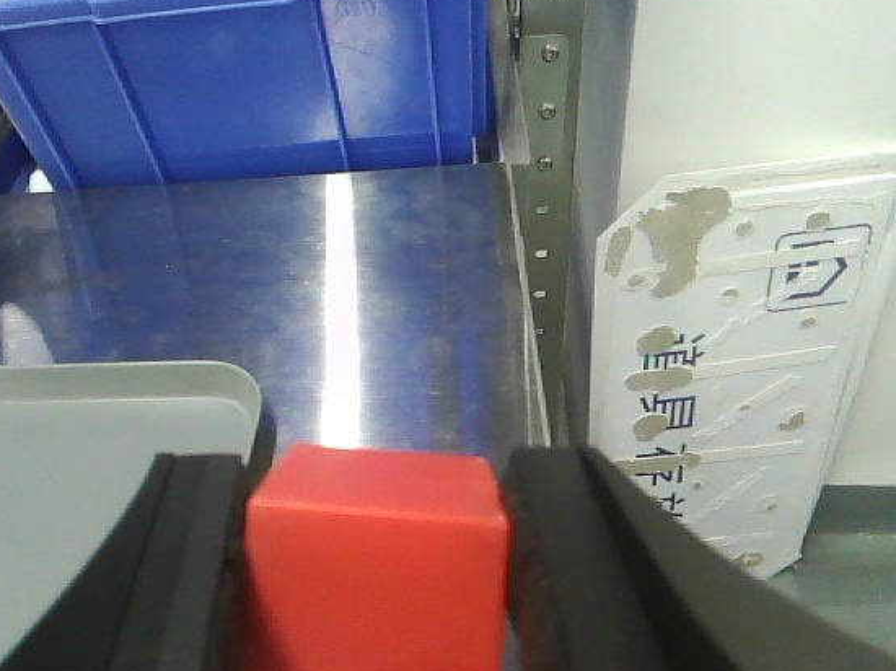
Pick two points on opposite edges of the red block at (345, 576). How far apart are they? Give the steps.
Physical size ≈ 3.2 cm
Opposite edges: (250, 574), (504, 581)
Apparent size = √((504 − 250)² + (581 − 574)²) = 254 px
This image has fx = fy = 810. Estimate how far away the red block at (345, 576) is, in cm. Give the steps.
Distance from the camera = focal length × physical size / apparent size = 810 × 3.2 / 254 = 10.2 cm
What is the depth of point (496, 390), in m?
0.381
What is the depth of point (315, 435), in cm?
37.3
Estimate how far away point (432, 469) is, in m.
0.118
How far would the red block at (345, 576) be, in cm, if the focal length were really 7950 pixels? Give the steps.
Distance from the camera = focal length × physical size / apparent size = 7950 × 3.2 / 254 = 100.2 cm
